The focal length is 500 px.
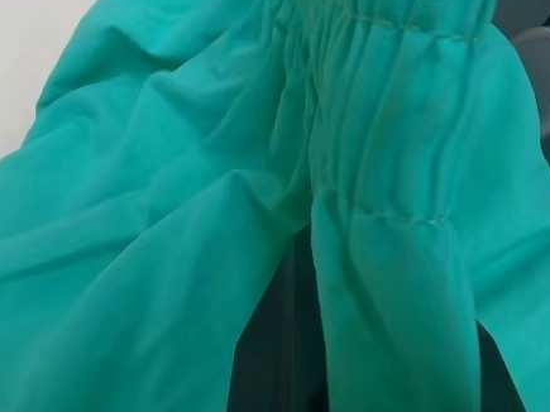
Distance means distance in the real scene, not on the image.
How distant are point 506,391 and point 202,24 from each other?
144mm

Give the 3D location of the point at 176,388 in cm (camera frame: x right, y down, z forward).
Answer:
(-1.7, 3.2, 9.0)

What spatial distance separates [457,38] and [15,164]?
12.4cm

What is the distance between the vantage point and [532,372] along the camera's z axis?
0.294ft

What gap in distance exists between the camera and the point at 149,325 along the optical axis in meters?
0.094

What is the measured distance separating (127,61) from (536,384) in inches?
5.81

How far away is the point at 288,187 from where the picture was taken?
10.0 centimetres

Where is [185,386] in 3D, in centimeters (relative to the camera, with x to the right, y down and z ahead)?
(-1.6, 3.2, 8.9)

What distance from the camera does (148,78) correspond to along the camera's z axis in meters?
0.158

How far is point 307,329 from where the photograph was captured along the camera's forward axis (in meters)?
0.061

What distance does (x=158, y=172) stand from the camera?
5.04 inches

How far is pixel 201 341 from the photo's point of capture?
0.301ft

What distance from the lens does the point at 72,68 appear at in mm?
165

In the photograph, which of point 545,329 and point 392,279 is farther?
point 545,329

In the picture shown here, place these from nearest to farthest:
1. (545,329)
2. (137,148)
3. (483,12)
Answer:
(483,12), (545,329), (137,148)

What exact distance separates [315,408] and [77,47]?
15.0 centimetres

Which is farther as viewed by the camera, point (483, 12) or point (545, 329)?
point (545, 329)

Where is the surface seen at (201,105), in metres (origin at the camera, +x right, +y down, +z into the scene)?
(-0.020, -0.028, 0.138)

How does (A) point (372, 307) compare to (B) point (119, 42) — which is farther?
(B) point (119, 42)

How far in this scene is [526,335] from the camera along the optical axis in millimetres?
93

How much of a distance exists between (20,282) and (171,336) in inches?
1.79

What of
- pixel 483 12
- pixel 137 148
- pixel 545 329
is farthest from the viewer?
pixel 137 148
